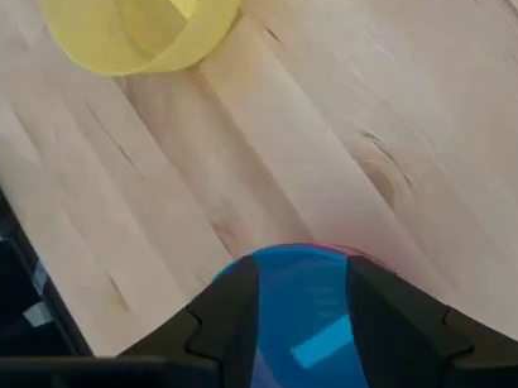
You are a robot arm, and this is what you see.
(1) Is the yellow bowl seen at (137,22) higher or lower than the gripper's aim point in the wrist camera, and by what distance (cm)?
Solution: up 7.1
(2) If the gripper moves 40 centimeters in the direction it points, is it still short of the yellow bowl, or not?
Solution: no
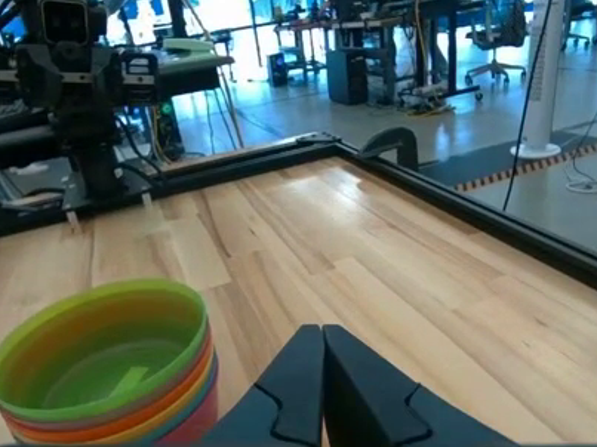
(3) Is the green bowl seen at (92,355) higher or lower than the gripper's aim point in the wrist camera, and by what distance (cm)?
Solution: down 11.2
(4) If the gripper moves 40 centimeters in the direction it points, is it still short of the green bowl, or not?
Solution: no
